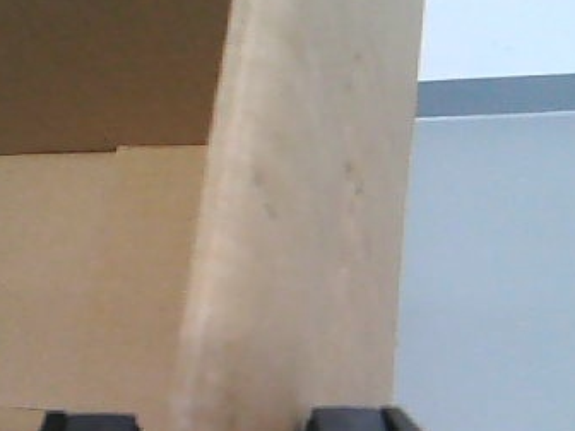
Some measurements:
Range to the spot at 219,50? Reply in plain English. I'd say 12.3 inches.
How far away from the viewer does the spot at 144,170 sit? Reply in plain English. Around 14.9 inches.
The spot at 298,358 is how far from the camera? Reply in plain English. The depth is 4.7 inches.
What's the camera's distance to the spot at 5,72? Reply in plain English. It's 12.6 inches away.
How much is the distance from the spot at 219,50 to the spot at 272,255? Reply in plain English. Around 8.5 inches.
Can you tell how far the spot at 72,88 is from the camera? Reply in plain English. I'd estimate 12.8 inches.
